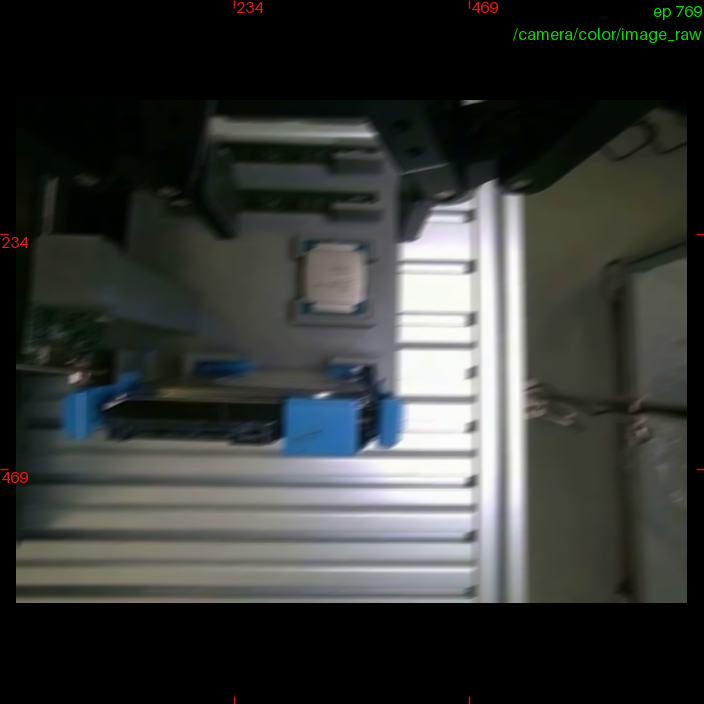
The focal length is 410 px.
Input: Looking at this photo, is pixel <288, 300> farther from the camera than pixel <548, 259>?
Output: No.
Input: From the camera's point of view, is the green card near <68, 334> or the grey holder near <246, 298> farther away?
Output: grey holder
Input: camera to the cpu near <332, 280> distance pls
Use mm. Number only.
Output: 287
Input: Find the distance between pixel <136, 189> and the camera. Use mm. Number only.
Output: 298
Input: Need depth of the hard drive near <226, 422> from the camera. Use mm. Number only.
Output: 148
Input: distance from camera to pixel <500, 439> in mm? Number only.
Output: 310
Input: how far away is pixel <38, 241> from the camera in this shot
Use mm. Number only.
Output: 160
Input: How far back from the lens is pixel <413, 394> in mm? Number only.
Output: 306
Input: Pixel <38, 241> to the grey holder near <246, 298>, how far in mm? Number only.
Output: 145
